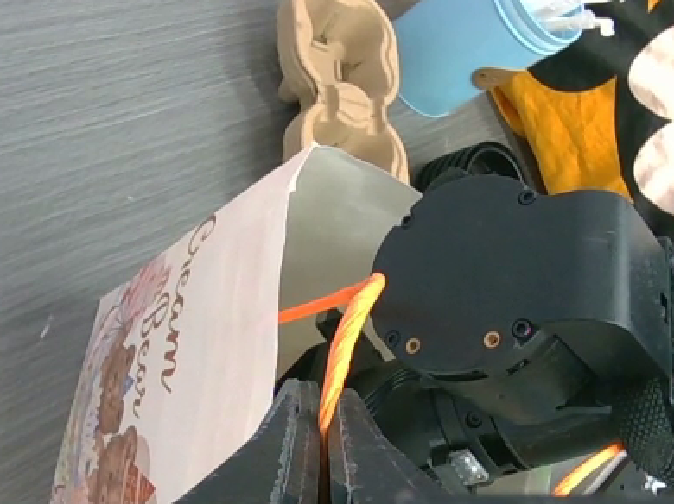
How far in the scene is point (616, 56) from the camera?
0.659 m

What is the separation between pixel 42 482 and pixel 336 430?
0.355 meters

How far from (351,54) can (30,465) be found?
41.4 cm

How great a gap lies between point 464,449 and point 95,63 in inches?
15.61

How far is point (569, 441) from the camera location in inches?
8.50

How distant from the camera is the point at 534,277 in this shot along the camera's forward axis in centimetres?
16.0

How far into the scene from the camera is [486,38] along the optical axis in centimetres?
59.4

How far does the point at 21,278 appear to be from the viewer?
423mm

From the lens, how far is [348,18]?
58.8 cm

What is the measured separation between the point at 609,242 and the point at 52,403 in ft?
1.191

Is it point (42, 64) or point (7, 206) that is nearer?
point (7, 206)

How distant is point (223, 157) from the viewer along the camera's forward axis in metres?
0.538

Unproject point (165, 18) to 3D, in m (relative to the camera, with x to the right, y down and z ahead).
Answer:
(-0.133, -0.180, 0.541)

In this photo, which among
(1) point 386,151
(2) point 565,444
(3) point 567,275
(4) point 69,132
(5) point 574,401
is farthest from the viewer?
(1) point 386,151

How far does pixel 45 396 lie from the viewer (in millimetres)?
412

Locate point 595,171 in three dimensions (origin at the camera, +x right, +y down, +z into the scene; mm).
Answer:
(267, -82, 710)

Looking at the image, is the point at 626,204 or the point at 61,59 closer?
the point at 626,204
